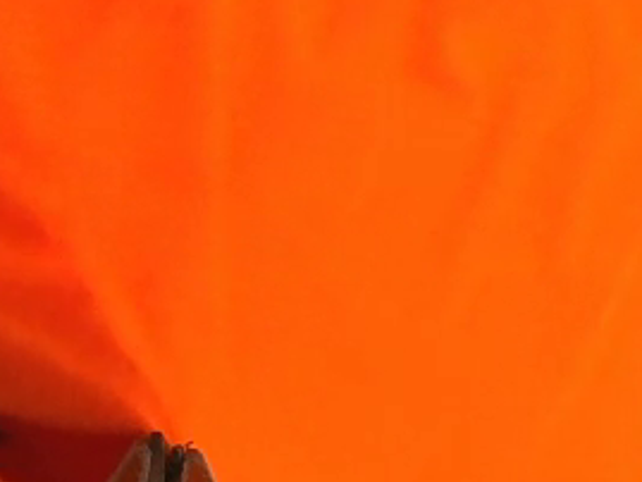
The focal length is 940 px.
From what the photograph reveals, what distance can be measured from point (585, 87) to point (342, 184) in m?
0.161

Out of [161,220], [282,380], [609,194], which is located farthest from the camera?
[609,194]

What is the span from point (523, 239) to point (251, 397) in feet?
0.509

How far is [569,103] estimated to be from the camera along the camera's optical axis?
41.2 cm

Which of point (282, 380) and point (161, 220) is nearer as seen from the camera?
point (161, 220)

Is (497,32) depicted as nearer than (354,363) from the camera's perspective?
No

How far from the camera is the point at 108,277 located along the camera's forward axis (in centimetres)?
24.4

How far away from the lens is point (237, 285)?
10.97 inches

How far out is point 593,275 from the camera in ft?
1.483

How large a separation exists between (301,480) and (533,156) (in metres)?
0.166

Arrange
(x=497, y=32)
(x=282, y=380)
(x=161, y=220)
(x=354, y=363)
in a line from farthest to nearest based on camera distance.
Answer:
(x=497, y=32)
(x=354, y=363)
(x=282, y=380)
(x=161, y=220)

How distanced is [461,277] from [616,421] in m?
0.193

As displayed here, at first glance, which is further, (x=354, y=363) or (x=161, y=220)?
(x=354, y=363)

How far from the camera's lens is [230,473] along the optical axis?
288 millimetres

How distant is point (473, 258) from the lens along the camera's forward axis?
1.214 ft

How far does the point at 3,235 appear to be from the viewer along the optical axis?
0.709 ft

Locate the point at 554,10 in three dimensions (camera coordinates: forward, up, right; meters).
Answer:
(0.394, 0.089, 0.091)

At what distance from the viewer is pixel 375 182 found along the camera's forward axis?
0.320m

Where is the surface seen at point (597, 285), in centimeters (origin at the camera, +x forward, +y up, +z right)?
(45.6, -2.2, 12.8)

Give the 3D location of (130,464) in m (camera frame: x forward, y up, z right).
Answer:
(0.129, -0.032, -0.027)

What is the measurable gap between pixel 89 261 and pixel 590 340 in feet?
0.974

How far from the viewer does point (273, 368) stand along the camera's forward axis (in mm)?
296

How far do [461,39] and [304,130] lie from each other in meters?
0.086
